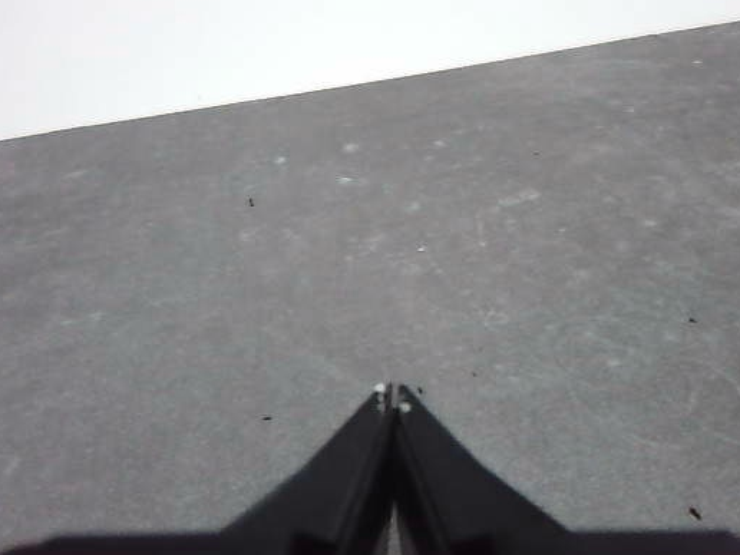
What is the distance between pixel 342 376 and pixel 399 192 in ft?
0.695

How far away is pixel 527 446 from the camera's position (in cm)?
27.5

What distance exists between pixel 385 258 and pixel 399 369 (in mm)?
109

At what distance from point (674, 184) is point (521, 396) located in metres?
0.251

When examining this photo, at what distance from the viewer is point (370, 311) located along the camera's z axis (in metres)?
0.370

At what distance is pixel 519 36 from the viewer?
756 mm

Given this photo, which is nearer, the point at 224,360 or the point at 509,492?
the point at 509,492

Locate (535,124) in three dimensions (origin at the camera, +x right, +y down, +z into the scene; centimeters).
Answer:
(15.1, -14.0, 58.9)

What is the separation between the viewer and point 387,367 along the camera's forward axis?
328 millimetres

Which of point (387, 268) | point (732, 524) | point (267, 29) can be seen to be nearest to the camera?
point (732, 524)

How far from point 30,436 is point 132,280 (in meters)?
0.135

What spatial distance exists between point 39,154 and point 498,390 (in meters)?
0.551

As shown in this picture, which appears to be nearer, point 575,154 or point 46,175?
point 575,154

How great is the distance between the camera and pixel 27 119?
0.702 m

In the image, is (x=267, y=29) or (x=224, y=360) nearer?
(x=224, y=360)

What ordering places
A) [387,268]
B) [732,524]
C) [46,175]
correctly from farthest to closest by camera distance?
1. [46,175]
2. [387,268]
3. [732,524]

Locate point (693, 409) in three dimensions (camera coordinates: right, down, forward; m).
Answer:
(0.141, 0.058, 0.281)

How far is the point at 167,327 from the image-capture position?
378 millimetres

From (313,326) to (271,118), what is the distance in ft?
1.226

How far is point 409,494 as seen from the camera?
99mm

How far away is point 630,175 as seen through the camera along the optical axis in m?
0.481

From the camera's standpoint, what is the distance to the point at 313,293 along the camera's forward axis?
0.392 m

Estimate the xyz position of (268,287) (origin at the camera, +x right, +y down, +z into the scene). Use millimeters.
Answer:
(-62, 6, 404)
